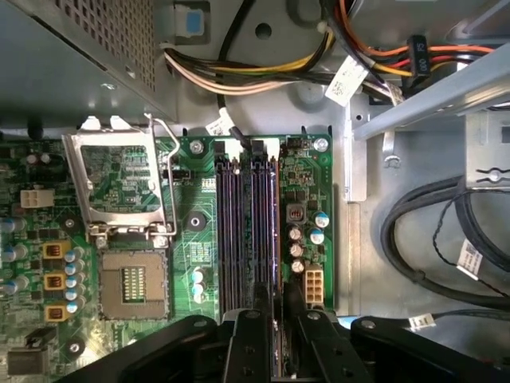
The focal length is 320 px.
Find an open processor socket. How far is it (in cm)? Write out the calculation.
Pixel: (131, 279)
Opposite edges: (132, 250), (134, 319)
Size in pixels = sqrt((134 - 132)^2 + (319 - 250)^2) = 69 px
Physical size: about 4.1 cm
Distance from the camera = focal length * physical size / size in pixels = 320 * 4.1 / 69 = 19.0 cm
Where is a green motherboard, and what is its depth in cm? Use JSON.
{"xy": [307, 171], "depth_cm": 18.3}
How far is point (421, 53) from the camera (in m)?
0.16
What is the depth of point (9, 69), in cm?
9.7
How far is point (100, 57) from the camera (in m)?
0.10
